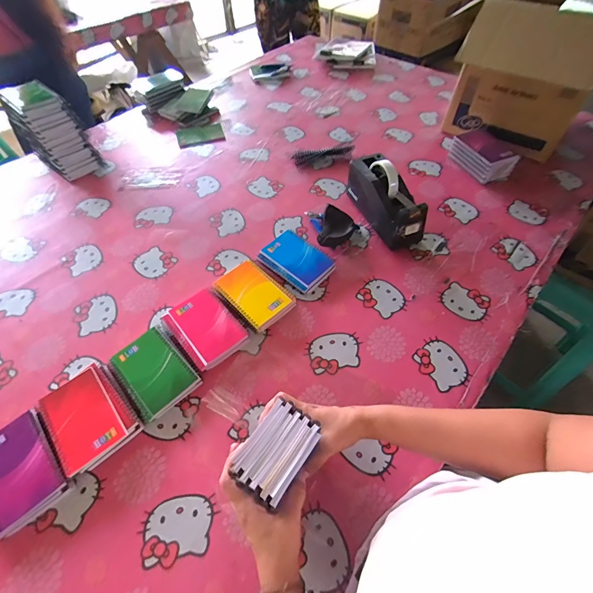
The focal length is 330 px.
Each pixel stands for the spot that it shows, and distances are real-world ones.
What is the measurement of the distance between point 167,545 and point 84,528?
0.111 metres

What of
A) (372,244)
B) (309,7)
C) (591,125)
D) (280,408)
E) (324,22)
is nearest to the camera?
(280,408)

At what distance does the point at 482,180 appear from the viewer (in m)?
0.806

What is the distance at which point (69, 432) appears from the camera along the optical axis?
18.17 inches

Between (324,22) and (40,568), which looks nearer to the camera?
(40,568)

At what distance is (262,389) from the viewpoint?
0.518 metres

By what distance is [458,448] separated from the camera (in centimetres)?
37.6

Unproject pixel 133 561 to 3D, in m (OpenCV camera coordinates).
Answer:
(-0.194, 0.316, 0.396)

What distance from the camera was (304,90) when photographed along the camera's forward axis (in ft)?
3.563

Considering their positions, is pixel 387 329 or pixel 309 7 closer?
pixel 387 329

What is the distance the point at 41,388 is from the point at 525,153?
1135mm

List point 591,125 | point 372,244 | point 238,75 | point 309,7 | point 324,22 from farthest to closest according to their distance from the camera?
point 324,22 > point 309,7 > point 238,75 > point 591,125 > point 372,244

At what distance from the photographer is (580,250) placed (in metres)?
0.880

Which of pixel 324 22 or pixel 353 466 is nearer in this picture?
pixel 353 466

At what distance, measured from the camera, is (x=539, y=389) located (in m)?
1.197

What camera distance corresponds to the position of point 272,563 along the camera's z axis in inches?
12.79

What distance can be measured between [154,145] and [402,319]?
820 millimetres

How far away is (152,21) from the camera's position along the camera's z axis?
1.670 meters

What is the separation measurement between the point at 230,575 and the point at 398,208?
0.613 m

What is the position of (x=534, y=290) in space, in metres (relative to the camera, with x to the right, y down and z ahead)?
(0.449, -0.012, 0.626)

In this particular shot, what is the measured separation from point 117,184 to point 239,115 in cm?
43.3

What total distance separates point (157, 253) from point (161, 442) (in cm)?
37.3

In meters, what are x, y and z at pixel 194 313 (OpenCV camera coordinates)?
(-0.178, 0.029, 0.577)
